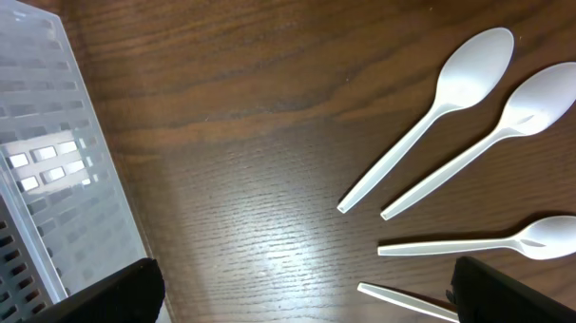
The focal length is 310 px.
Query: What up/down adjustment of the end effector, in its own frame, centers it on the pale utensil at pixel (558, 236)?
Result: down by 7.3 centimeters
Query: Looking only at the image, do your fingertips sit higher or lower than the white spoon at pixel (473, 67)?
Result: lower
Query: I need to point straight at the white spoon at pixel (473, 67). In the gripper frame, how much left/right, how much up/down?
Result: right by 11.5 centimeters / up by 4.8 centimeters
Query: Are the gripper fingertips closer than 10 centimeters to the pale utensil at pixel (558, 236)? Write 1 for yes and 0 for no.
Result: 0
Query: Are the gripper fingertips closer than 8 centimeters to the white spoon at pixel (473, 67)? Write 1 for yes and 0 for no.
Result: 0
